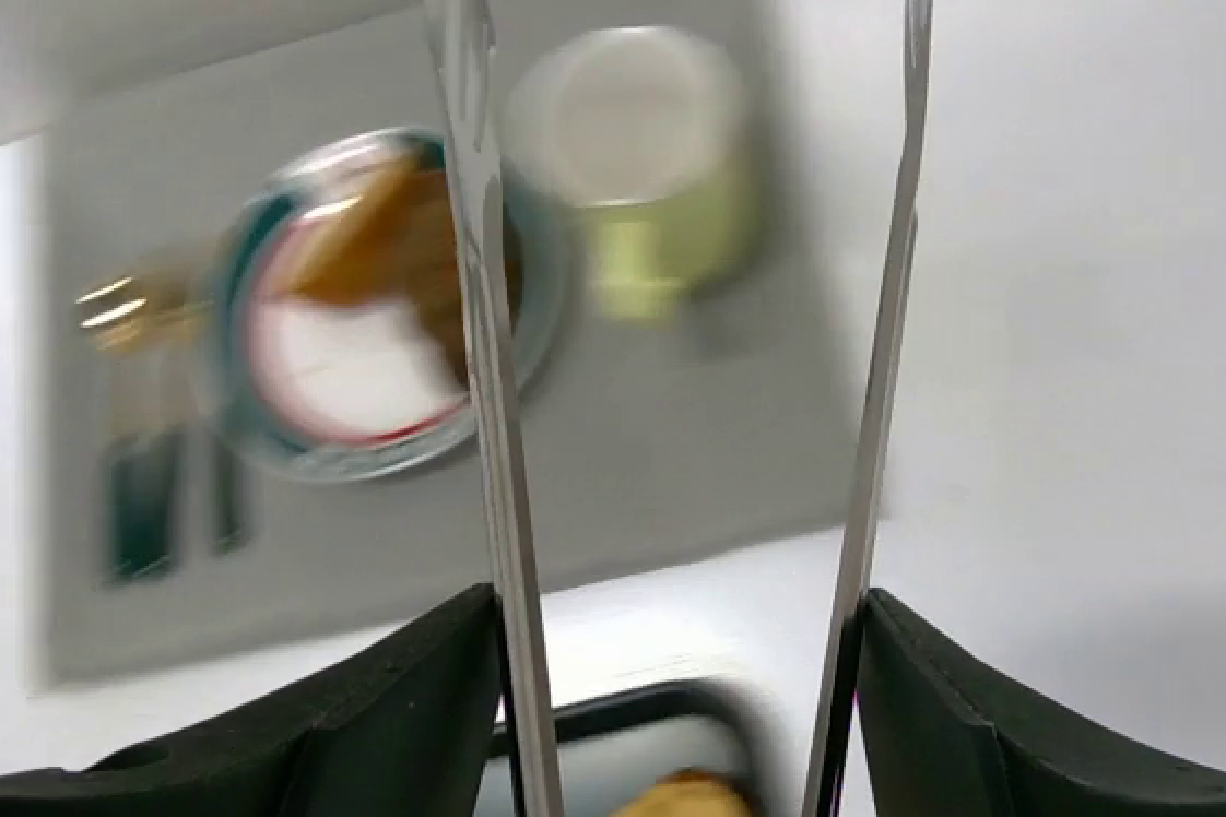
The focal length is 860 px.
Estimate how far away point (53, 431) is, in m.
0.49
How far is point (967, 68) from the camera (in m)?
0.45
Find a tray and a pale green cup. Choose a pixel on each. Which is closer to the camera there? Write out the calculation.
Tray: pixel (654, 732), depth ≈ 40.5 cm
Pale green cup: pixel (630, 121), depth ≈ 35.7 cm
Comparison: 35.7 < 40.5
Closer to the camera: pale green cup
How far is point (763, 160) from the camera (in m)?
0.45
